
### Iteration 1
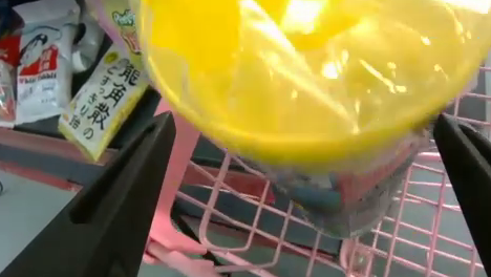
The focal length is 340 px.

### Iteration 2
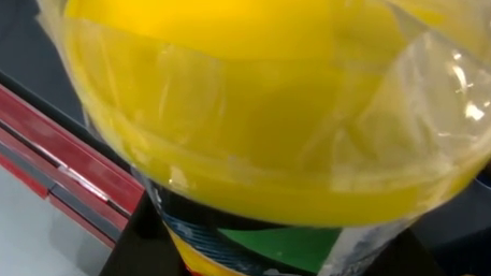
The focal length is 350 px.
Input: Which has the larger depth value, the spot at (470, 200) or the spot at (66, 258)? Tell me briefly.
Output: The spot at (66, 258), by depth.
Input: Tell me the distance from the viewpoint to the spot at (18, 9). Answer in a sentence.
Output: Its depth is about 0.4 m.
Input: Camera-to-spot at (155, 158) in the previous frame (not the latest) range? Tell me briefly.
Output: Estimated at 0.1 m.
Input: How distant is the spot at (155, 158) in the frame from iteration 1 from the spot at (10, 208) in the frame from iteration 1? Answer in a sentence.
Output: It comes to 1.5 m.
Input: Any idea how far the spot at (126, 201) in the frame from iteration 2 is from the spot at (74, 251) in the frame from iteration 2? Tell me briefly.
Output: 0.9 m
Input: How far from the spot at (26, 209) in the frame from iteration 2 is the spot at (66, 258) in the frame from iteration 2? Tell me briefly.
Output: Roughly 0.2 m.
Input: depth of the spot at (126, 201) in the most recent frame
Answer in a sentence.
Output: That's 0.3 m.
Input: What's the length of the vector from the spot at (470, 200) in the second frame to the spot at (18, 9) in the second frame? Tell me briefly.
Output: Looks like 0.5 m.
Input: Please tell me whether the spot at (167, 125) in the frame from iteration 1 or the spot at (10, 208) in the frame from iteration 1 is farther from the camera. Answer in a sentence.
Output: The spot at (10, 208) in the frame from iteration 1 is the more distant one.
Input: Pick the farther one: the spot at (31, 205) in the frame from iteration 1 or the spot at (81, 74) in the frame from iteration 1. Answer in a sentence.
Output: That's the spot at (31, 205) in the frame from iteration 1.
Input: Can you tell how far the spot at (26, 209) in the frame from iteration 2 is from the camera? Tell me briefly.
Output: About 1.1 m.
